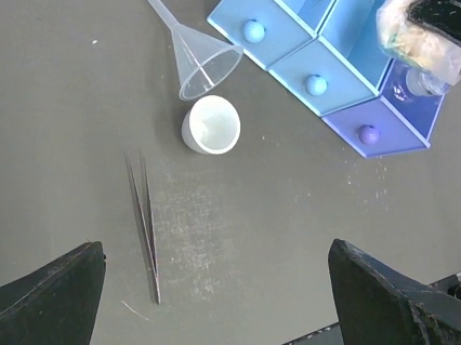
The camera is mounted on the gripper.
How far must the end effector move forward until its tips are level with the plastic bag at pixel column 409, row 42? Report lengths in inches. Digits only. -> 8.7
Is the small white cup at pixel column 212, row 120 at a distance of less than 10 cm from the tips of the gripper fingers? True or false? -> False.
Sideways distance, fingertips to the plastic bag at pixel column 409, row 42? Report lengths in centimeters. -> right 15.0
